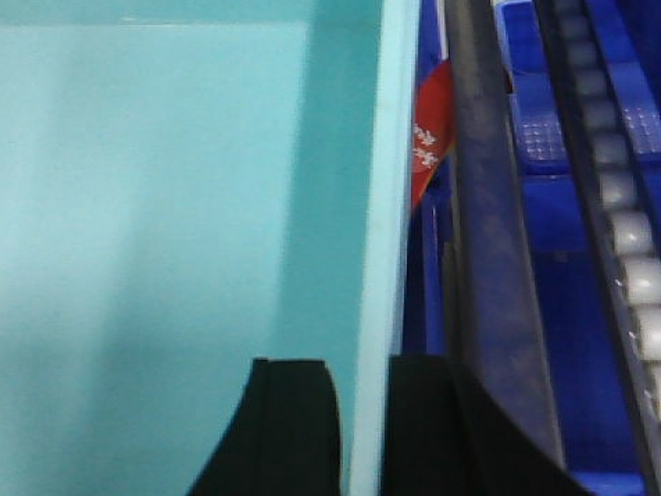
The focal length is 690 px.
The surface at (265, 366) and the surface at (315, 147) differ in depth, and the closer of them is the surface at (265, 366).
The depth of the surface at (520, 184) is forty-one centimetres.
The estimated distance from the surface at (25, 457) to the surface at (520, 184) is thirty centimetres.
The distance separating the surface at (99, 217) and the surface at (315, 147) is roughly seven centimetres.
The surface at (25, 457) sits twenty-two centimetres from the camera.
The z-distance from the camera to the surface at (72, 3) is twenty-two centimetres.
